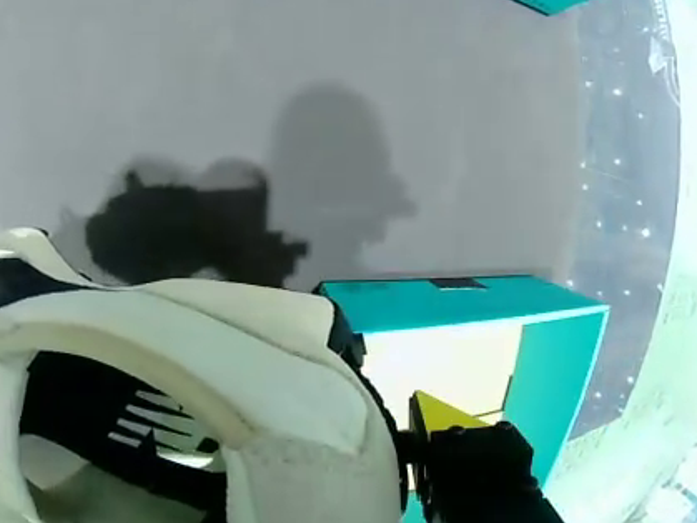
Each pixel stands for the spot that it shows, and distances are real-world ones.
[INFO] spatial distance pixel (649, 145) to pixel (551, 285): 15.9 inches
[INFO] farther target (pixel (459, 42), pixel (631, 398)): pixel (631, 398)
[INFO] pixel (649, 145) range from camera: 17.9 inches
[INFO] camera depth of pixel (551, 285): 15.1 inches
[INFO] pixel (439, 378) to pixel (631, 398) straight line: 24.7 inches
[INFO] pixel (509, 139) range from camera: 15.5 inches
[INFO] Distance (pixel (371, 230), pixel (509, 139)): 8.4 inches
